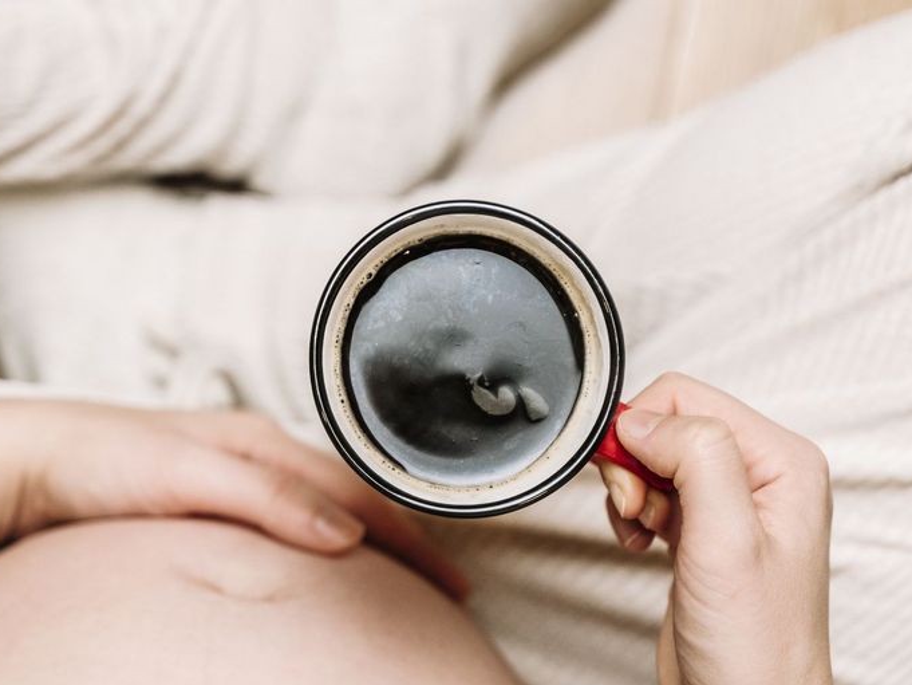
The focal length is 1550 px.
Query: Tell me the width of the coffee cup at [468, 358] in the real world. Report lengths in centimeters. Reply in plain English.
Result: About 8.6 cm.
Query: Give your best guess for how wide the cup rim at [603, 321] is. Report lengths in centimeters. Reply in plain English.
Result: roughly 8.3 cm
Query: What is the distance between the camera and the cup rim at [603, 321], in centimeters? Reply in plain English.
Result: Somewhere near 41.4 cm.
Query: What's the range from the camera to the coffee cup at [468, 358], in centimeters? Reply in plain English.
Result: It's about 42.1 cm away.
